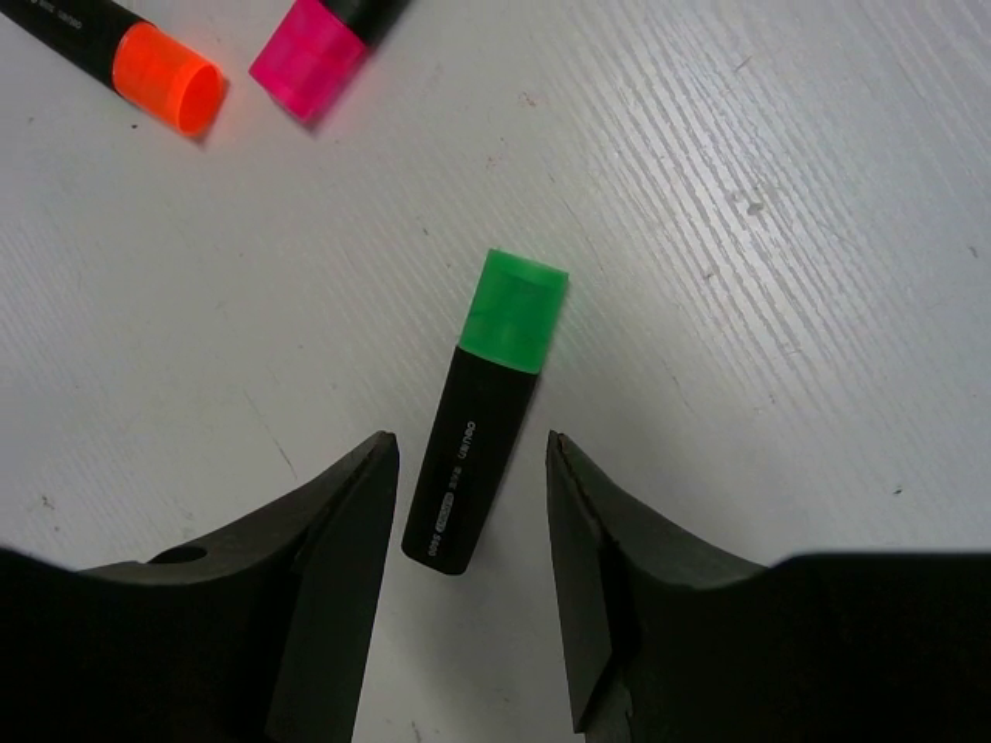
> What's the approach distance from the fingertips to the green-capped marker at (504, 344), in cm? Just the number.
4.3
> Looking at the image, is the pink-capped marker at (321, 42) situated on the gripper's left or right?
left
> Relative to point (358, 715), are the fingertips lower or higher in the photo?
Higher
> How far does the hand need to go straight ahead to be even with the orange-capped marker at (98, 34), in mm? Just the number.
144
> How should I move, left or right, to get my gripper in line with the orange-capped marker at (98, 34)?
left
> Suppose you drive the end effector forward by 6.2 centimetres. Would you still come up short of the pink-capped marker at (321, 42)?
Yes
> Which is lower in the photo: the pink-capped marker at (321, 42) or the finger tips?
The finger tips
